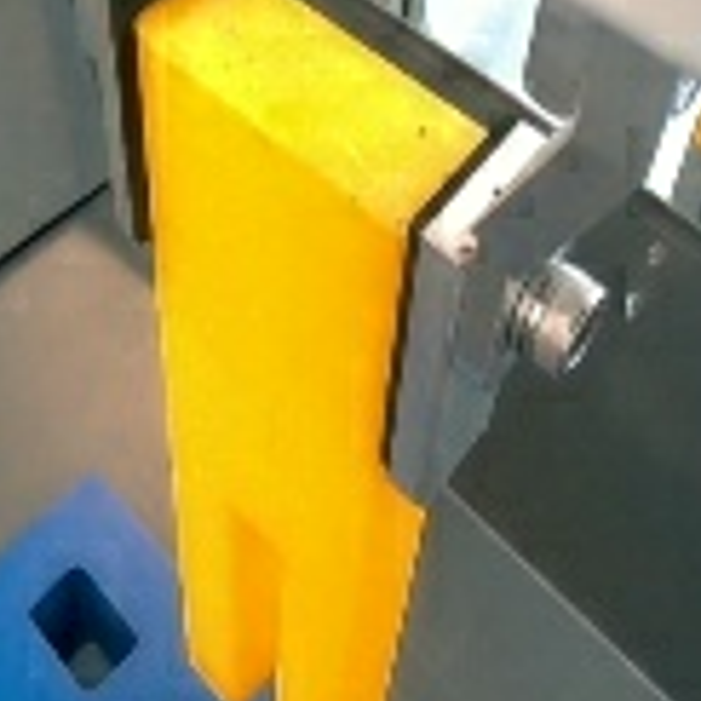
- distance the surface at (135, 77) and the surface at (686, 422)
Report lengths in centimeters. Digits only.
= 30.9
- does the surface at (347, 583) sit further than 7 cm away from the lens
Yes or no?
= Yes
- what depth is the surface at (135, 77) at
Report lengths in centimeters. Digits only.
= 13.7
- For this photo, is the surface at (25, 657) or the surface at (416, 474) closer to the camera?
= surface at (416, 474)
- Who is nearer to the camera, the surface at (571, 209) or the surface at (686, 422)?
= surface at (571, 209)
- What's the z-distance of the surface at (611, 129) from the camera in centimeters? Digits only.
= 9.9
